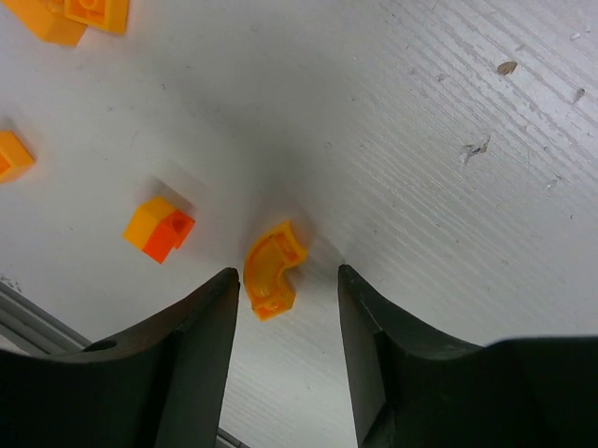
distance from fingertips to the small orange block at (105,14) in cm? Reply in plain English. That's about 11.1 centimeters.
